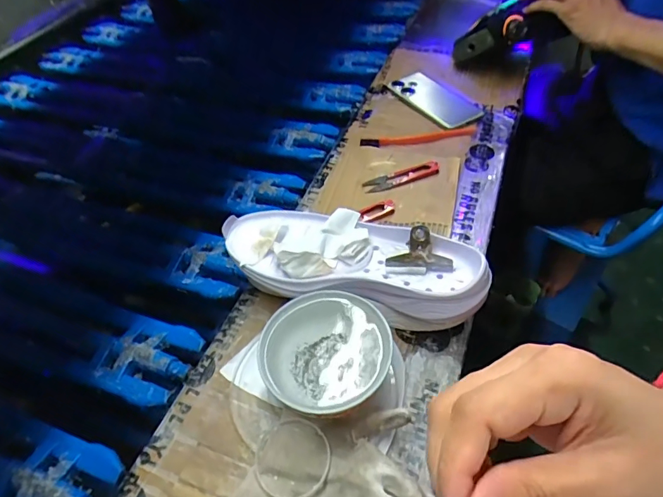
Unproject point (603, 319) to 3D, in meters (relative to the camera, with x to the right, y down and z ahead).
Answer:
(0.746, 0.195, 1.238)

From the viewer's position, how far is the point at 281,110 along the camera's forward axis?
0.804m

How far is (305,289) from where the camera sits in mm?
427

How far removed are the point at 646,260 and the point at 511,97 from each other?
2.919 feet

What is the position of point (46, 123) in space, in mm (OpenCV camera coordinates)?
(-546, -239, 865)

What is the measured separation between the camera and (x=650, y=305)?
127.6 cm

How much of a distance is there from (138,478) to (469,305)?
310 mm

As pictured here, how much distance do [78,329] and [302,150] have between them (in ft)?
1.336

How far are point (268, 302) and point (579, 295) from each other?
2.800ft

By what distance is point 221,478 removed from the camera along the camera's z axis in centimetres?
36.5

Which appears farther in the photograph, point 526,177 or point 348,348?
point 526,177

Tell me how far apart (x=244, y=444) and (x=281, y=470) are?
0.137 ft

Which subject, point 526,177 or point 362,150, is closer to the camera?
point 362,150

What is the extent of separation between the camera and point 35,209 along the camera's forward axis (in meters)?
0.649

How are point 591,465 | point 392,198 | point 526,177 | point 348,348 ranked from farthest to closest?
point 526,177, point 392,198, point 348,348, point 591,465

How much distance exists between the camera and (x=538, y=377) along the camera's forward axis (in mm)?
174

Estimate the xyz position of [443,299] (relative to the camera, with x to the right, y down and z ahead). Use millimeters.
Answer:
(97, 44, 390)

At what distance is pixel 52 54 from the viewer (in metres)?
1.035

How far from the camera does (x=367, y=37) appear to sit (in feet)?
3.243

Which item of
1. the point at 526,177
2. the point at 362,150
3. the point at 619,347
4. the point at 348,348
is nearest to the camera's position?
the point at 348,348

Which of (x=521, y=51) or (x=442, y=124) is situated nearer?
(x=442, y=124)

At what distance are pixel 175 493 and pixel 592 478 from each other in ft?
1.033

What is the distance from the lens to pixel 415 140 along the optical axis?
2.103 ft
